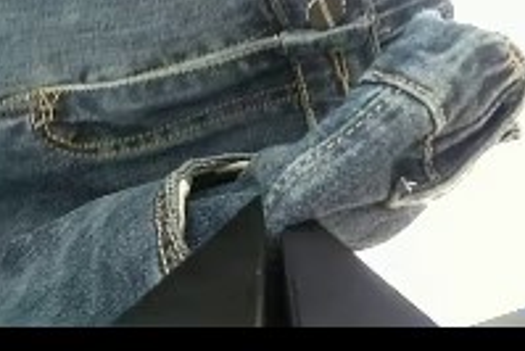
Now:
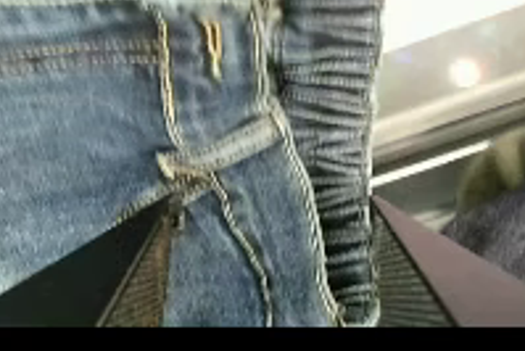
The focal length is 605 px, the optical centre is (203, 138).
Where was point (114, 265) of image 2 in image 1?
on the gripper
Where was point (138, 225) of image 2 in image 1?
on the gripper
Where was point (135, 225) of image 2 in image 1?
on the gripper
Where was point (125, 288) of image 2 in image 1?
on the gripper
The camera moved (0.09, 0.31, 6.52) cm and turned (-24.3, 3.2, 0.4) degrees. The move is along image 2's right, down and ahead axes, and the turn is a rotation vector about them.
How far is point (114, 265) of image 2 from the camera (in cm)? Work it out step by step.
Match in image 1: it moves with the camera, so can't triangulate
Estimated depth ≈ 12.2 cm
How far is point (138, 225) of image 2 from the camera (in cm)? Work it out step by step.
Match in image 1: it moves with the camera, so can't triangulate
Estimated depth ≈ 14.3 cm
